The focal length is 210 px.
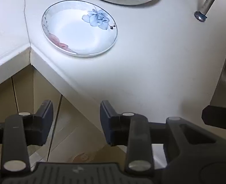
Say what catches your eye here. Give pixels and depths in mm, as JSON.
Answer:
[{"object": "flowered saucer", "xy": [79, 28], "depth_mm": 291}, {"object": "rack leg", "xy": [201, 15], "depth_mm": 404}]

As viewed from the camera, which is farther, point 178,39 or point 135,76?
point 178,39

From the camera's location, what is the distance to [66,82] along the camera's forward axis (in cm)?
24.6

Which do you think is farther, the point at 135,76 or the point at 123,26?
the point at 123,26

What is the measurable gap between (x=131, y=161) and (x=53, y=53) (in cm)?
21.6

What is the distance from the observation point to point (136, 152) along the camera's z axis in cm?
7.5

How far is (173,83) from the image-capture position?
11.58 inches

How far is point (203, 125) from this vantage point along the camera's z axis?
275 millimetres

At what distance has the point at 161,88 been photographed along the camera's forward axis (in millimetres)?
283

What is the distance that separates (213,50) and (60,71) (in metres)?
0.29

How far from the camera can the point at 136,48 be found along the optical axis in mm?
305

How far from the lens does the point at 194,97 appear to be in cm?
29.5

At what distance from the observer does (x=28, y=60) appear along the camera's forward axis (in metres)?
0.27

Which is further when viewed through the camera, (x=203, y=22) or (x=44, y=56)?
(x=203, y=22)

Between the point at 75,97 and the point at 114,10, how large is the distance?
6.81 inches

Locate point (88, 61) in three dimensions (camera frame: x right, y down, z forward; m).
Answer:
(-0.031, -0.038, 0.267)

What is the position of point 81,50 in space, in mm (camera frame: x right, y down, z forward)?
(-40, -53, 272)

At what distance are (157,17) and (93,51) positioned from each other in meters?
0.16
